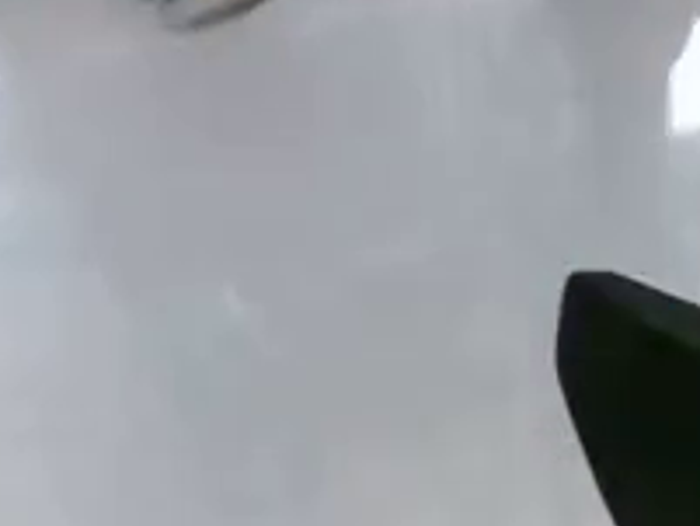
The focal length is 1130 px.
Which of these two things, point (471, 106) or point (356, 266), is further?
point (471, 106)

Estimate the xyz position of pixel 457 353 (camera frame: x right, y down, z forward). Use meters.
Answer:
(0.031, 0.027, 0.374)

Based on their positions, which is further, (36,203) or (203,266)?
(36,203)

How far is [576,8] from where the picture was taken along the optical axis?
0.472 meters

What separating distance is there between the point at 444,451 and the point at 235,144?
0.516 ft

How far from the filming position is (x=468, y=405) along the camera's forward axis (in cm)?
36.1

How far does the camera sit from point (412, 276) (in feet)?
1.298

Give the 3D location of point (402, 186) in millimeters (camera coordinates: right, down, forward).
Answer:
(17, -28, 424)

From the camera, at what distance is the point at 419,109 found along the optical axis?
448 mm

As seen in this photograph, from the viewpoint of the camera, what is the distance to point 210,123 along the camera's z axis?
461 millimetres

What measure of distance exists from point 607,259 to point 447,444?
8.4cm

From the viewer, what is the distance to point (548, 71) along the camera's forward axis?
45.1cm

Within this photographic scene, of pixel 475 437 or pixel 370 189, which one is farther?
pixel 370 189

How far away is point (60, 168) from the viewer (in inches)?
17.98

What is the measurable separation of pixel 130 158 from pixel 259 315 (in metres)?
0.102

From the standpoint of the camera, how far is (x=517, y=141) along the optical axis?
1.409ft

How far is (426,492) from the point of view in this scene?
1.131ft

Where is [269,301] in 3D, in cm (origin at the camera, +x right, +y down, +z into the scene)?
(-2.8, 1.3, 39.7)

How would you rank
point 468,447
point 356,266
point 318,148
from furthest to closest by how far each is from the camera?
point 318,148 > point 356,266 > point 468,447

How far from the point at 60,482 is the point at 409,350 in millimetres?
118

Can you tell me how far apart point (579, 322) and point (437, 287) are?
0.908ft

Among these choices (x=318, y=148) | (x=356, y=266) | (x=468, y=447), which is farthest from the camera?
(x=318, y=148)
